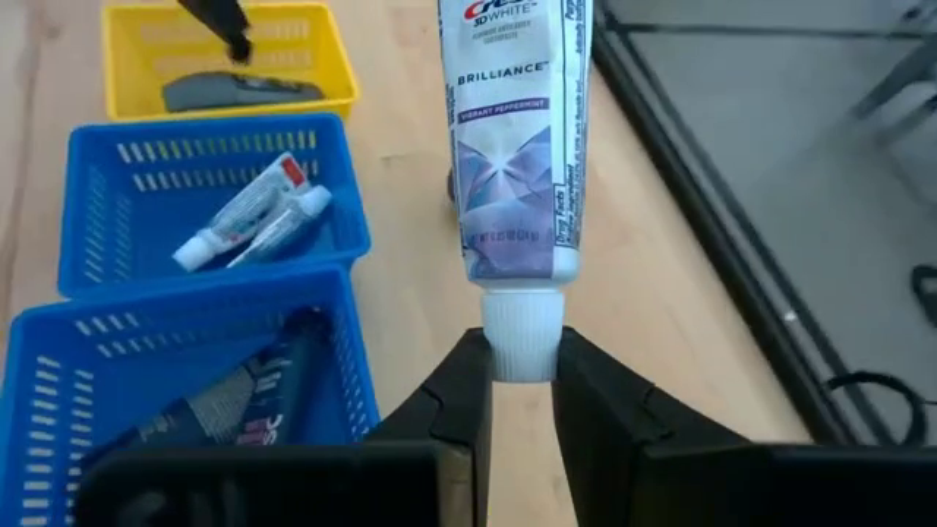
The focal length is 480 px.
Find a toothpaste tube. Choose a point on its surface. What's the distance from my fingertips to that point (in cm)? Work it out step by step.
Where the fingertips would meet: at (516, 346), depth ≈ 10.9 cm
Toothpaste tube: at (516, 41), depth ≈ 9.5 cm
Ahead = object depth − fingertip depth = 9.5 − 10.9 = -1.4 cm
Right of the fingertips ≈ -0.1 cm
Down from the fingertips ≈ -6.4 cm
Distance = √(ahead² + right² + down²) = √((-1.4)² + (-0.1)² + (-6.4)²) = 6.6 cm
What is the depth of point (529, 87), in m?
0.093
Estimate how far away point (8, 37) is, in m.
0.358
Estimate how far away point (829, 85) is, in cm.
235.3
